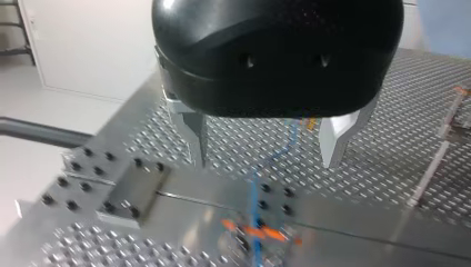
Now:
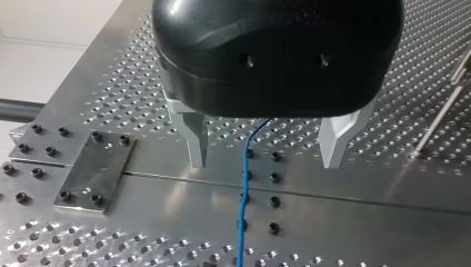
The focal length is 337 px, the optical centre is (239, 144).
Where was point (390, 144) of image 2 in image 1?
[390, 192]
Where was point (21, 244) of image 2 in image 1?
[69, 242]
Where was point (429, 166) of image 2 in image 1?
[427, 214]
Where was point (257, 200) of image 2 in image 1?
[271, 228]
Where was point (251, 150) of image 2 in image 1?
[267, 186]
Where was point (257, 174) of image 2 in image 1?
[271, 205]
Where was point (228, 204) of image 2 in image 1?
[245, 227]
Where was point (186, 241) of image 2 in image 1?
[207, 255]
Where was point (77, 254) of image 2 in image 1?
[114, 255]
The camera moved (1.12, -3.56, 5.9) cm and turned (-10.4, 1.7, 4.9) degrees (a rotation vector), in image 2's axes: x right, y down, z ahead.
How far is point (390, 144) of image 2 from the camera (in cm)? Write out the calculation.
In image 1: (390, 192)
Lens distortion: small
Corrected for the turn = (390, 192) rotated by (10.4, -1.7, -4.9) degrees = (378, 118)
Disparity in y = 118 - 144 = -26 px
Pixels from centre = 118 - 144 = -26 px
Depth = (focal length × move down - pixels from centre × move ahead) / disparity = (337 × (-3.56) - (-26) × 5.9) / (-26) = (-1199.72 - (-153.4)) / (-26) = -1046.32 / (-26) = 40.2 cm
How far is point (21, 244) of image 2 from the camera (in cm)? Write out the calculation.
In image 1: (69, 242)
Lens distortion: small
Corrected for the turn = (69, 242) rotated by (10.4, -1.7, -4.9) degrees = (69, 193)
Disparity in y = 193 - 244 = -51 px
Pixels from centre = 193 - 144 = 49 px
Depth = (focal length × move down - pixels from centre × move ahead) / disparity = (337 × (-3.56) - 49 × 5.9) / (-51) = (-1199.72 - 289.1) / (-51) = -1488.82 / (-51) = 29.2 cm
